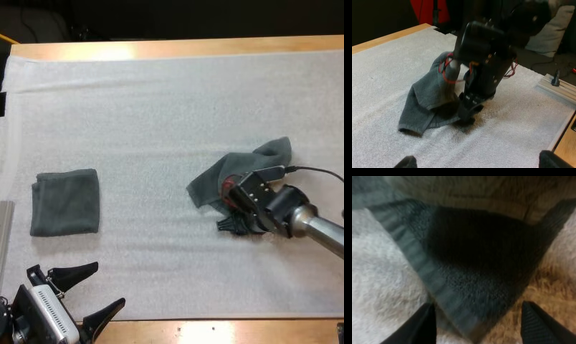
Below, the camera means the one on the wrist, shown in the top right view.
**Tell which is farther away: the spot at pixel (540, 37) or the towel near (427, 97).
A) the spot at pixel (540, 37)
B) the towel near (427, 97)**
A) the spot at pixel (540, 37)

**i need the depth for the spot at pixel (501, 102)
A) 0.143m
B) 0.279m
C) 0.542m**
C) 0.542m

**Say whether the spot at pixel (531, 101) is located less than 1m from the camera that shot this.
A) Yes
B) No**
A) Yes

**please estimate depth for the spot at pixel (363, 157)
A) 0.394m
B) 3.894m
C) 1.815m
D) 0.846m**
A) 0.394m

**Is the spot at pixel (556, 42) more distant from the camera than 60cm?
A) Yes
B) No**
A) Yes

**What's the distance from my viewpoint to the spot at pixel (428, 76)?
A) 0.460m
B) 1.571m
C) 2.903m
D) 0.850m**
A) 0.460m

